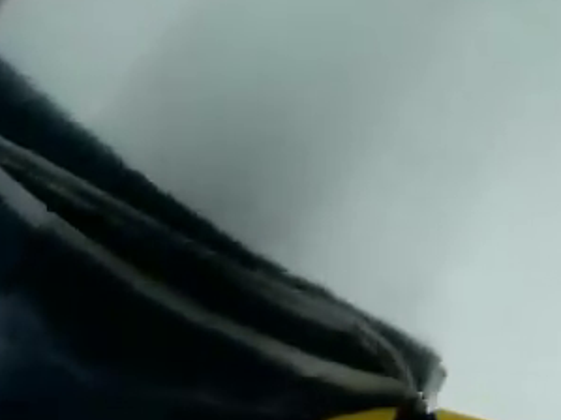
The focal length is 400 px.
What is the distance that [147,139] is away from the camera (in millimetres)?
168

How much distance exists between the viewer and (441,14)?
0.611ft

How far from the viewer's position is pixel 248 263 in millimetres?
160

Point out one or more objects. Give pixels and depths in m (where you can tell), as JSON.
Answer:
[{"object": "gray towel", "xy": [38, 325]}, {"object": "broad white table", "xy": [396, 102], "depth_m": 0.175}]

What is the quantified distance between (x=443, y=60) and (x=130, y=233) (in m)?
0.166

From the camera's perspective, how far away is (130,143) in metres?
0.168

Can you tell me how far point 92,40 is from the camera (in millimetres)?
177

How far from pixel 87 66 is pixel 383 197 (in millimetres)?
159

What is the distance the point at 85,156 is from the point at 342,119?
119 mm

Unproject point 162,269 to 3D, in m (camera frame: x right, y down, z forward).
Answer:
(-0.047, 0.022, 0.148)

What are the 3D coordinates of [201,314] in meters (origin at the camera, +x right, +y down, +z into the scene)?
(-0.030, 0.036, 0.140)

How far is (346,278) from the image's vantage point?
6.29 inches

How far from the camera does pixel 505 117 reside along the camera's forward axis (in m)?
0.176

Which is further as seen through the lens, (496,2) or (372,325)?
(496,2)

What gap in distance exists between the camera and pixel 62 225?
0.146 m

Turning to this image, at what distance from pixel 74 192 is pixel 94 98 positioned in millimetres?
47
